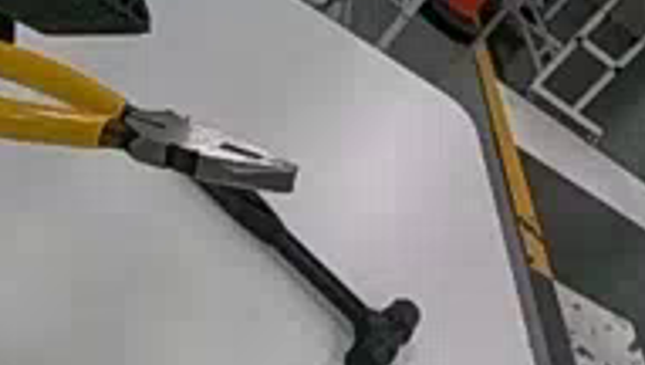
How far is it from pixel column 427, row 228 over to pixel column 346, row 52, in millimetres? 226 millimetres.
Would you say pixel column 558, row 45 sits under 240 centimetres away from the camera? No.
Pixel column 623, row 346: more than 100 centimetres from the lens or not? Yes.
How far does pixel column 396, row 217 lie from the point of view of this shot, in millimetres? 573 millimetres.
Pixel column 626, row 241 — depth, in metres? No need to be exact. 3.01 metres.
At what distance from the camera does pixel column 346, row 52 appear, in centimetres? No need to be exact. 73 centimetres.
